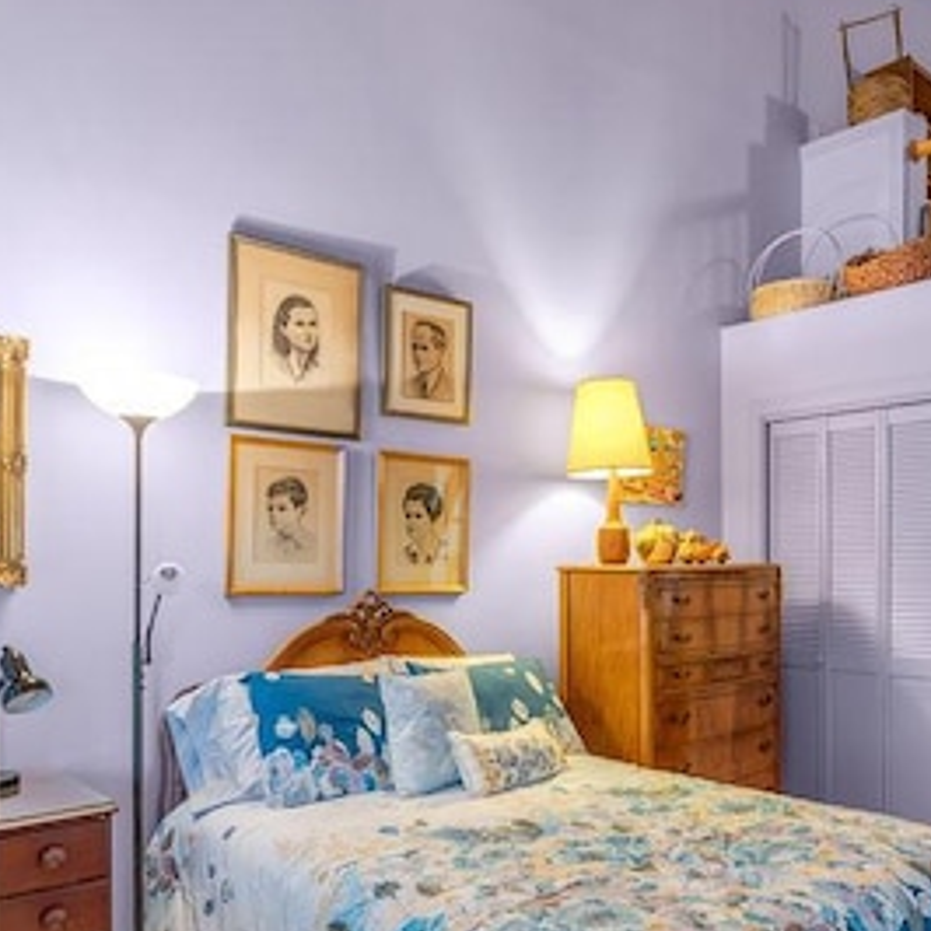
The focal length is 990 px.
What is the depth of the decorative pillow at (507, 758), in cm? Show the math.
Edge pixels: (456, 766), (564, 750)
True size ~ 33.5 cm
Size in pixels = sqrt((564 - 456)**2 + (766 - 750)**2) = 109 px
Depth = focal length * true size / size in pixels = 990 * 33.5 / 109 = 304.3 cm
